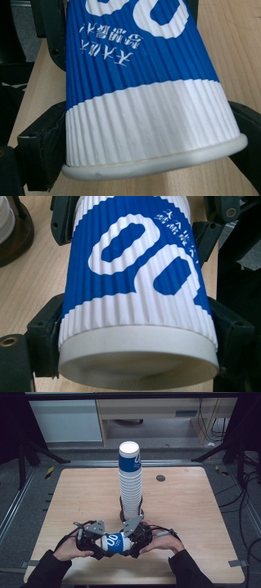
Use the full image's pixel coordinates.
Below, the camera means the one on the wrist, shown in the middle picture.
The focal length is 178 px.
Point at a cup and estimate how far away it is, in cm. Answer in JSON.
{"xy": [133, 298], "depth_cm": 5.3}
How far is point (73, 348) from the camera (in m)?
0.056
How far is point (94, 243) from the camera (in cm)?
6.5
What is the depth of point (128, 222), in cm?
6.6
